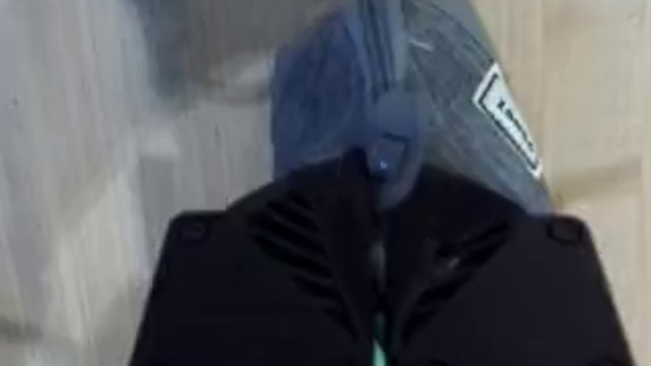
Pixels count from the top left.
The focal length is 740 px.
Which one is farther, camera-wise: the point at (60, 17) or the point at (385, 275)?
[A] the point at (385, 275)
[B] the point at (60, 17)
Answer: B
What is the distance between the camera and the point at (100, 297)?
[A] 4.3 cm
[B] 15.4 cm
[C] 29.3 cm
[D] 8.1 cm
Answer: C
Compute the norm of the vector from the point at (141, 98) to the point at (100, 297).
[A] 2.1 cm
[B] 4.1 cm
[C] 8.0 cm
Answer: C
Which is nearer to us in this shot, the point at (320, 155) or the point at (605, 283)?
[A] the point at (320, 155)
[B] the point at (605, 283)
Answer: B
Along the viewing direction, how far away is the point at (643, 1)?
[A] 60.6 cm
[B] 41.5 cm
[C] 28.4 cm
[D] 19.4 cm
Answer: C
